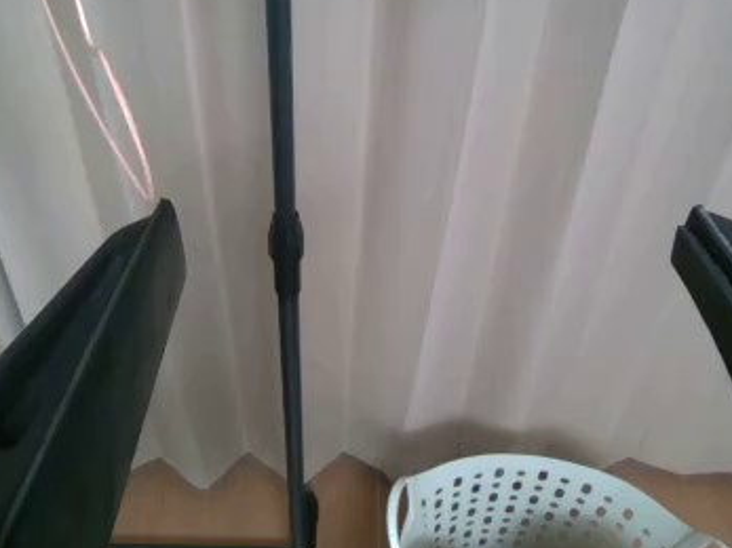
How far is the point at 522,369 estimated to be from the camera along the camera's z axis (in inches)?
46.26

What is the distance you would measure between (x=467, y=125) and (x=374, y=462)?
825mm

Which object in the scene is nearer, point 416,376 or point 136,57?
point 136,57

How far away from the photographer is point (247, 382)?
49.98 inches

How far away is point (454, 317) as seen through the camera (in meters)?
1.114

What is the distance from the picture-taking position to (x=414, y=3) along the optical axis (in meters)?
0.773

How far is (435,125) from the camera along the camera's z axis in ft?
2.842

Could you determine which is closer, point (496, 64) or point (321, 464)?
point (496, 64)

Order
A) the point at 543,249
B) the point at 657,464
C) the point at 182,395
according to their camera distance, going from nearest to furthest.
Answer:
1. the point at 543,249
2. the point at 182,395
3. the point at 657,464

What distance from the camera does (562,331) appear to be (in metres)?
1.124

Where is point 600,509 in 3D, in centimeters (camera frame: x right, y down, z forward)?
(37.9, 37.9, 109.4)

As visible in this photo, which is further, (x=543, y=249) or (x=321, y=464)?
(x=321, y=464)

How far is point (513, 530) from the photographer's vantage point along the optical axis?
3.913ft

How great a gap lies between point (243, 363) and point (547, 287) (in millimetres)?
552

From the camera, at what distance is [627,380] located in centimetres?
122.5

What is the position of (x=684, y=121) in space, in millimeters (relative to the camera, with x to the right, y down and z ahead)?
(397, -190, 836)

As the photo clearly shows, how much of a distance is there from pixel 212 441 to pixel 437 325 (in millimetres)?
508

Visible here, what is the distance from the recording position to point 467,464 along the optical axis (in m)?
1.065

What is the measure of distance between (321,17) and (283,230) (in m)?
0.297

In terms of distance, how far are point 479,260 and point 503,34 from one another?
0.366 m

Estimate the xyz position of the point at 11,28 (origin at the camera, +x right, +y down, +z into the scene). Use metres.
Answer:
(-0.408, -0.284, 0.794)

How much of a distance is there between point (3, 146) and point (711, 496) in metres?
1.438

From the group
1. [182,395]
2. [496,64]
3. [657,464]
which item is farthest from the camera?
[657,464]
